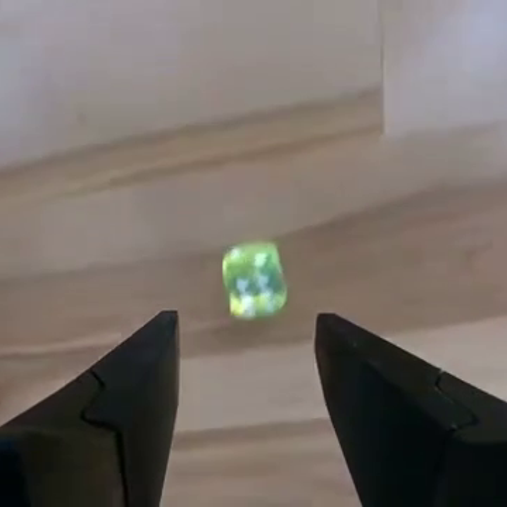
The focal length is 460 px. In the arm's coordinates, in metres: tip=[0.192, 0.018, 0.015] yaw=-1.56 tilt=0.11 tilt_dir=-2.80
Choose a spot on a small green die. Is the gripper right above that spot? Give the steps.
Small green die: at (251, 262)
Spot straight below the gripper: (240, 313)
Offset right in the image ~ 0.002 m
Offset up in the image ~ 0.013 m
Image right, in the arm's axes = (cos(yaw), sin(yaw)) = (cos(-1.56), sin(-1.56)) = (0.011, -1.000)
Image up, in the arm's axes = (-sin(yaw), cos(yaw)) = (1.000, 0.011)
Move = offset right * image right + offset up * image up = 0.002 * (0.011, -1.000) + 0.013 * (1.000, 0.011) = (0.013, -0.002) m
Goal = tip + move = (0.192, 0.018) + (0.013, -0.002) = (0.205, 0.016) m
Distance to move = sqrt(0.013**2 + (-0.002)**2) = 0.013 m
Lined up (within 0.02 m)? 0.013 < 0.02, so yes
